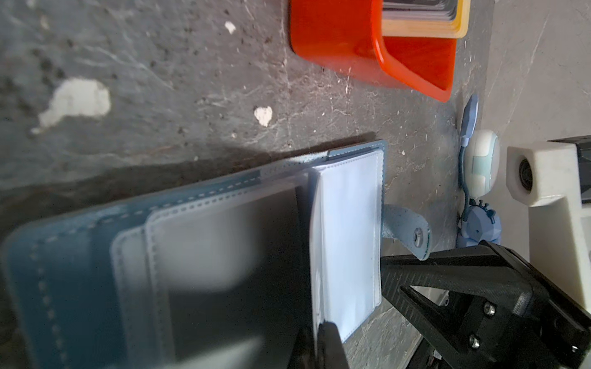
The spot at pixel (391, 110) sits 7 inches from the camera.
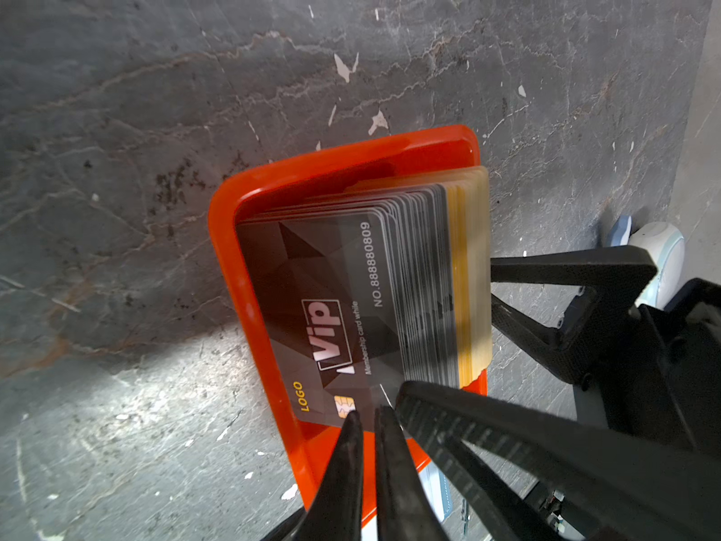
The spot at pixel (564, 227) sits 10 inches from the camera.
